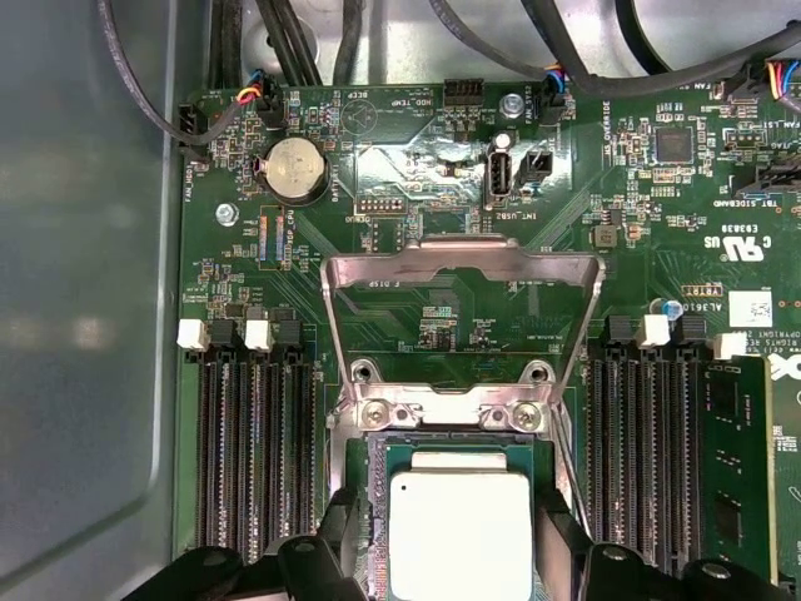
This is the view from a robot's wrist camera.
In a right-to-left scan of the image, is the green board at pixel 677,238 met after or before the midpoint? Before.
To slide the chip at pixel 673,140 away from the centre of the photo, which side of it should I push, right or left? Left.
